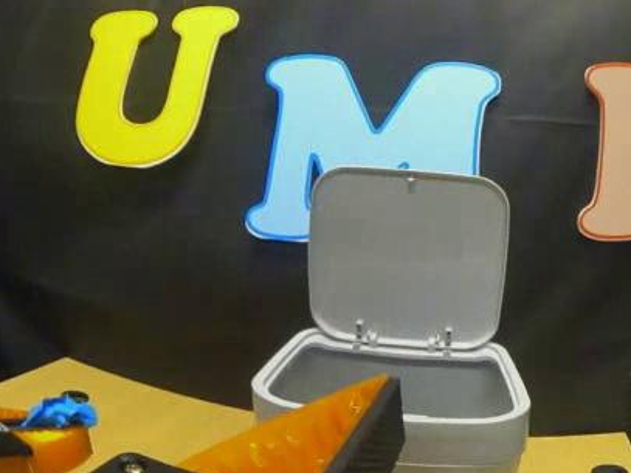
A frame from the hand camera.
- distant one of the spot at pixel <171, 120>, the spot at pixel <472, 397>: spot at pixel <171, 120>
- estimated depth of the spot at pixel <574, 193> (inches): 24.3
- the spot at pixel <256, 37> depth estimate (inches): 28.2
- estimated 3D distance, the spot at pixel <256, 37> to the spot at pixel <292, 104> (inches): 5.9
